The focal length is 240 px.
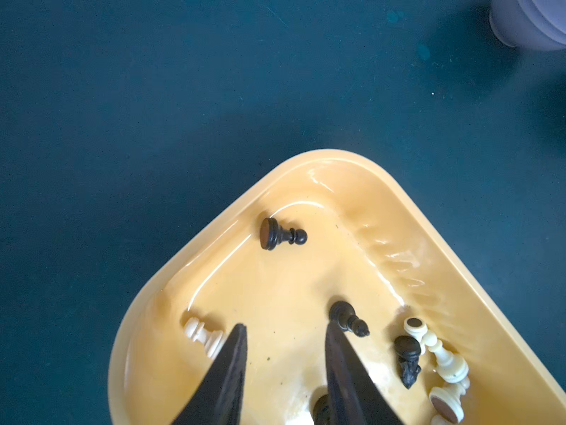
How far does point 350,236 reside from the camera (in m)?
0.182

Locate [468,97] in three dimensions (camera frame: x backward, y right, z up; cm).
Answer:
(-22.3, 17.8, 10.3)

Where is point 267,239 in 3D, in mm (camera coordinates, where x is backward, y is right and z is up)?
(-159, -10, -17)

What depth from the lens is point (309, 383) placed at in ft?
0.540

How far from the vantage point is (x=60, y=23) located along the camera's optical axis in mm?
166

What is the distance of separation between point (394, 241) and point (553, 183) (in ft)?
0.709

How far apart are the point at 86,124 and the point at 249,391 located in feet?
0.654

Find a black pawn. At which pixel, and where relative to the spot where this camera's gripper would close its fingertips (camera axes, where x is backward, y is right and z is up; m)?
(282, 236), offset (-0.067, -0.002, 0.034)

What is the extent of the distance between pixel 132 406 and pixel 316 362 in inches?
4.41

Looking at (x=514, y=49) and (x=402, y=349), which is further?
(x=514, y=49)

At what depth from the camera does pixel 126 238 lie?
6.30 inches

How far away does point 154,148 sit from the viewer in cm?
16.9

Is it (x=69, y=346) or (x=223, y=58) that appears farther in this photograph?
(x=223, y=58)

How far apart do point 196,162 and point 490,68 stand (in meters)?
0.294

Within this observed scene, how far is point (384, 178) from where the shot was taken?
0.125 meters

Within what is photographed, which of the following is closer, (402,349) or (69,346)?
(69,346)

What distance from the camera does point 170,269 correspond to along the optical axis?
10.5cm

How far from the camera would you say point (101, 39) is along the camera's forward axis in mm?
170
